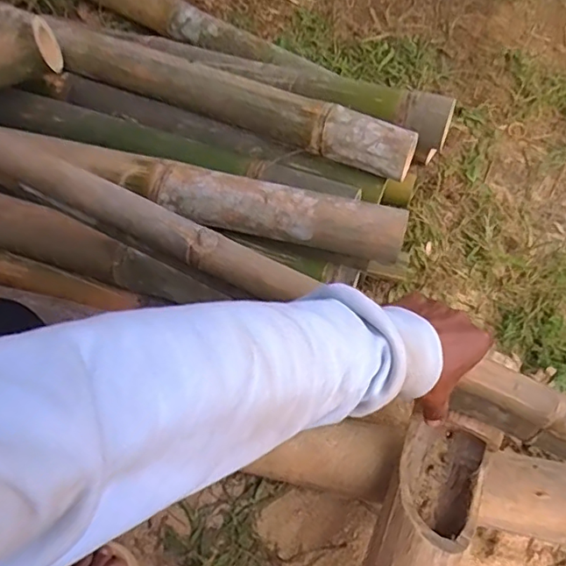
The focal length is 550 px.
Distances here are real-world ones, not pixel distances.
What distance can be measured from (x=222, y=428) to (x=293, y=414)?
54 millimetres

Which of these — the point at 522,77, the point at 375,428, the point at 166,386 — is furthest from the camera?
the point at 522,77

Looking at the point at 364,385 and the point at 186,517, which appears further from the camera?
the point at 186,517

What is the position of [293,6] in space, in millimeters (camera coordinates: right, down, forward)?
(19, -462, 931)

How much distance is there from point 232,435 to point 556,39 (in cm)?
94.4

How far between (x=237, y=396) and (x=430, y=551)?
309 mm

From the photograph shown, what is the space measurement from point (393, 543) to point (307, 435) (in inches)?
5.69

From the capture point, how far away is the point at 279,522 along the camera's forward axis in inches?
25.23

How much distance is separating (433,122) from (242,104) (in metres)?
0.256

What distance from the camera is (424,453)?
1.905ft

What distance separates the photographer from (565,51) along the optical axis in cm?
94.0

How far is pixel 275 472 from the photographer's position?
605 millimetres

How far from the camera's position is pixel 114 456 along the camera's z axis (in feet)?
0.819

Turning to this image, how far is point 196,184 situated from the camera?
634 millimetres

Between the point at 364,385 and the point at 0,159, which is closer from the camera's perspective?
the point at 364,385

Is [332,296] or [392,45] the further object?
[392,45]

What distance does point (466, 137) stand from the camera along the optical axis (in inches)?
33.99

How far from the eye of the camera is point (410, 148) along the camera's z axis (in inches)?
26.09

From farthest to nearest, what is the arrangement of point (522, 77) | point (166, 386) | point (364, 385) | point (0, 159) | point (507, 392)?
point (522, 77), point (0, 159), point (507, 392), point (364, 385), point (166, 386)

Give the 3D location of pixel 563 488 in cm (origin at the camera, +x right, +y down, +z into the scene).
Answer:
(30.1, 22.1, 57.7)

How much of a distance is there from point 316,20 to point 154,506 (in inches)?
32.87

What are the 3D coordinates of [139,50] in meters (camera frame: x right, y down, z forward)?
(-0.182, -0.295, 0.708)

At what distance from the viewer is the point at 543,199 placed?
0.831 m
